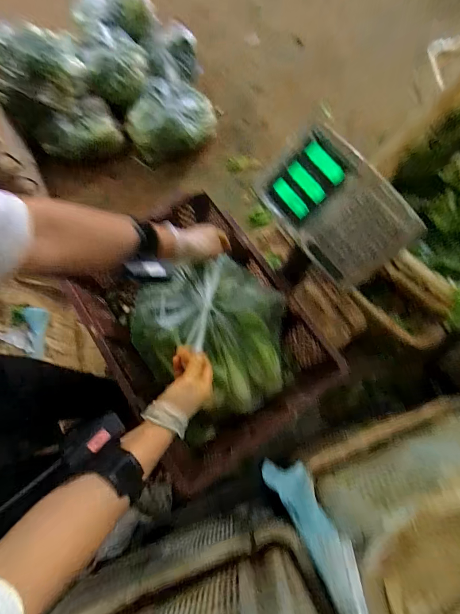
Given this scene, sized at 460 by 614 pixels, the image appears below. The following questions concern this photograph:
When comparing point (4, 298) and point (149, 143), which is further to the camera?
point (149, 143)

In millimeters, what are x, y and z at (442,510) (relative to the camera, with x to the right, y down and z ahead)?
(232, 221, 329)

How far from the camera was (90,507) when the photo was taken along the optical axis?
32.4 cm

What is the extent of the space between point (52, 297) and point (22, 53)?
0.898m

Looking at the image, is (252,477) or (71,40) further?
(71,40)

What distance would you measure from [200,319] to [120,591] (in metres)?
0.601

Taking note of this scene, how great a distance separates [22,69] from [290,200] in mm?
1277

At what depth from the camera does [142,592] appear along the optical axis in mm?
602

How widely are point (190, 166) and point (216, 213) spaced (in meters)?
0.956

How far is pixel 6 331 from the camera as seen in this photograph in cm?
121.2

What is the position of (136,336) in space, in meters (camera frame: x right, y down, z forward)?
(-0.157, 0.050, 0.508)

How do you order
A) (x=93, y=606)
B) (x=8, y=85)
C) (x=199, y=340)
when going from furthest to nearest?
(x=8, y=85) → (x=93, y=606) → (x=199, y=340)

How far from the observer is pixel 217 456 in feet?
3.594

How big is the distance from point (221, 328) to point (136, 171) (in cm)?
124.9

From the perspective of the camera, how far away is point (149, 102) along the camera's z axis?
1302 mm

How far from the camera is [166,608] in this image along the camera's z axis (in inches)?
21.68

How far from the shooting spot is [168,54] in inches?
57.54

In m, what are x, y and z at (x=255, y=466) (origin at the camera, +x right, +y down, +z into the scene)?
(0.089, 0.554, 1.050)

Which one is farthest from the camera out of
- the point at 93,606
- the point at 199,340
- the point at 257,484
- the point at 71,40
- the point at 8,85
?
the point at 71,40

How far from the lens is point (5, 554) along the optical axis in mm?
286

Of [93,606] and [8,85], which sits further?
[8,85]

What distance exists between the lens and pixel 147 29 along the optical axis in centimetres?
135.7

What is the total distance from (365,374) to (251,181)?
0.995 meters
